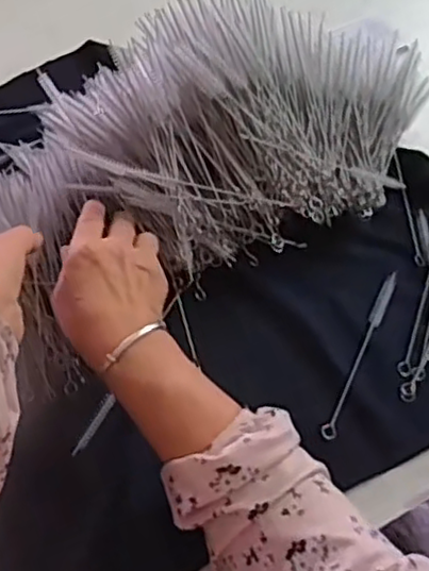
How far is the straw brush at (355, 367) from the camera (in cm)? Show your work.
Edges: (393, 272), (324, 439)
True size parallel to the image plane ≈ 14.5 cm
Size in pixels = sqrt((393 - 324)^2 + (439 - 272)^2) = 181 px
Focal length ≈ 700 px
Depth = focal length * true size / size in pixels = 700 * 14.5 / 181 = 56.1 cm
